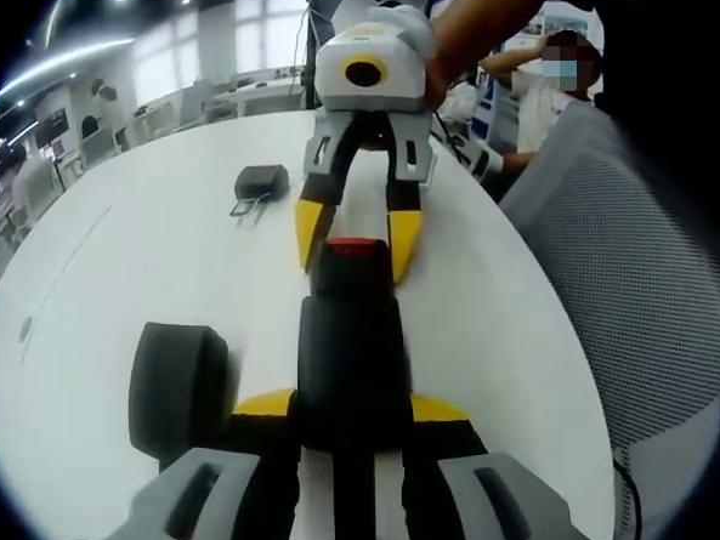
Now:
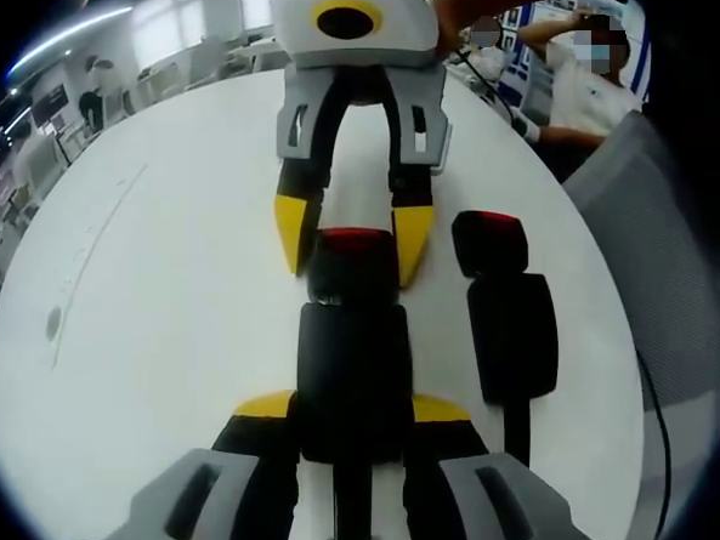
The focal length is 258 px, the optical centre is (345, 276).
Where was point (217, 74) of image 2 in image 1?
[205, 118]
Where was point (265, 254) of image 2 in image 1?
[160, 281]
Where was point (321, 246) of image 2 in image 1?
moved
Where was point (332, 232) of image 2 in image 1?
moved
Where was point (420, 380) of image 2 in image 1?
[244, 398]
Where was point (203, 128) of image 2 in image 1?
[159, 174]
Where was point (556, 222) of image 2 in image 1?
[474, 239]
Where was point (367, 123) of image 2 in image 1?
[287, 165]
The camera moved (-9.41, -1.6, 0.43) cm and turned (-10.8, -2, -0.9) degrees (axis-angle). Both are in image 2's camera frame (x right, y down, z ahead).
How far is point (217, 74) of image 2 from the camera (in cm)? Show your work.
Match in image 1: (205, 118)
Lens distortion: too large to triangulate
Depth ~ 174.3 cm
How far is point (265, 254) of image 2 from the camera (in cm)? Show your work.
Match in image 1: (160, 281)
Lens distortion: too large to triangulate
Depth ~ 17.8 cm
